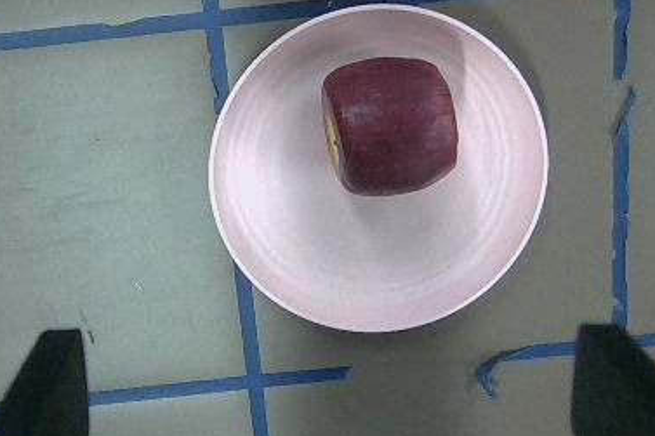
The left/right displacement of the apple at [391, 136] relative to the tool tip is 4.5 cm right.
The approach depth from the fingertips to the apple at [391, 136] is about 26.1 cm.
